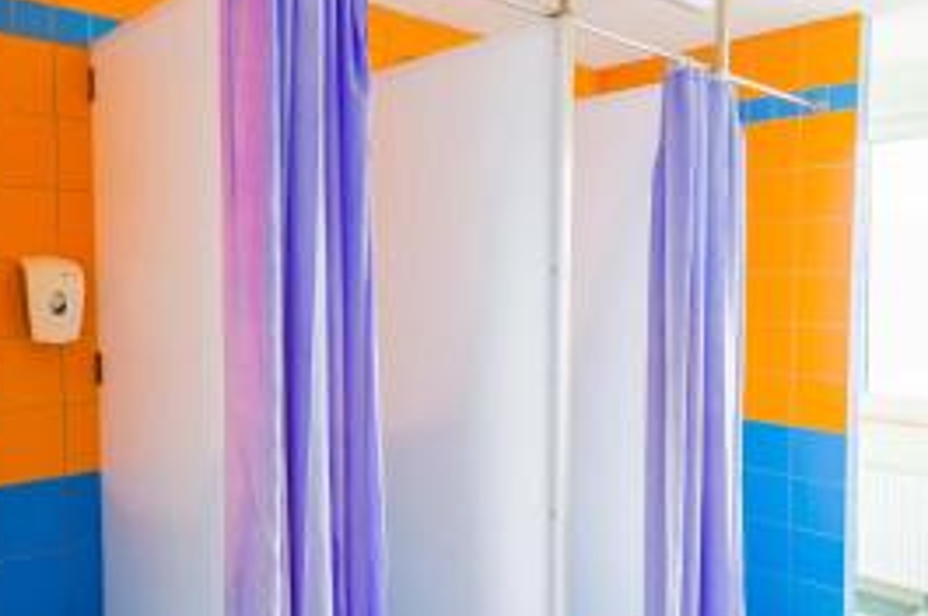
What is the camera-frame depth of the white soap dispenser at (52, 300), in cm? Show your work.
Edge pixels: (52, 256), (52, 345)
Real size across the line of sight ≈ 22.3 cm
Size in pixels = 345 − 256 = 89 px
Focal length ≈ 850 px
Distance from the camera = focal length × real size ÷ size in pixels = 850 × 22.3 ÷ 89 = 213.0 cm
